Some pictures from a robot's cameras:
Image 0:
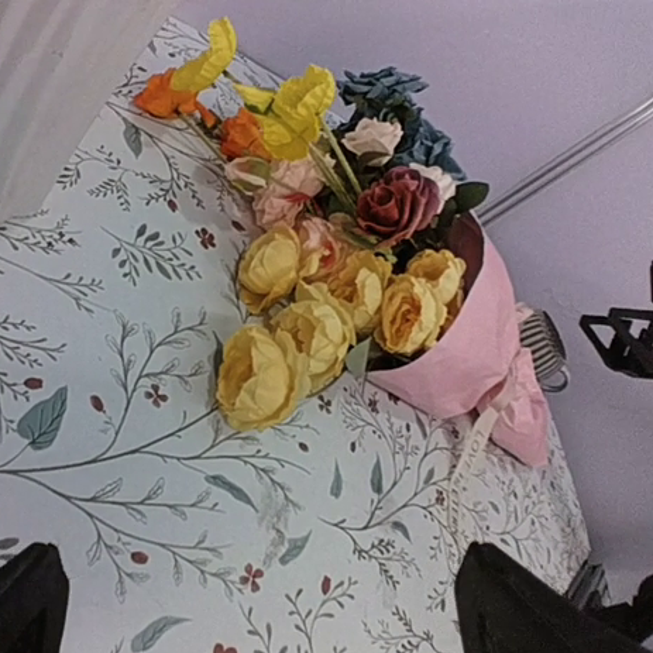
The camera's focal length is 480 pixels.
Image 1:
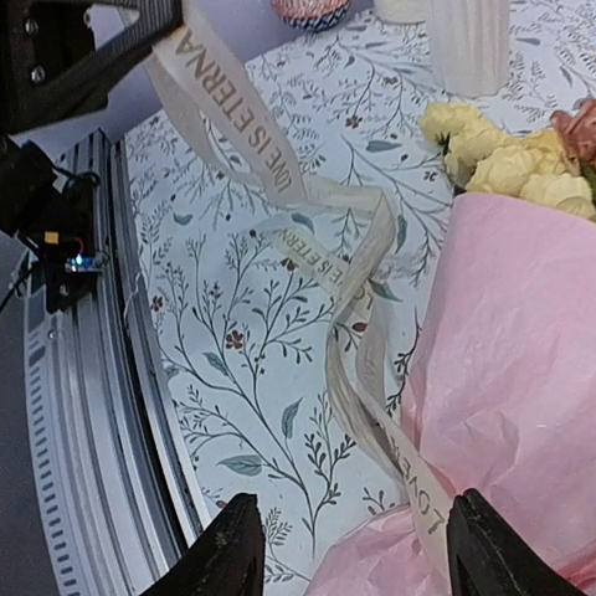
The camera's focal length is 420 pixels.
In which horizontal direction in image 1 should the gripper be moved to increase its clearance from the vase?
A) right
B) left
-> B) left
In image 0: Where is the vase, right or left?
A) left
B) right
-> A) left
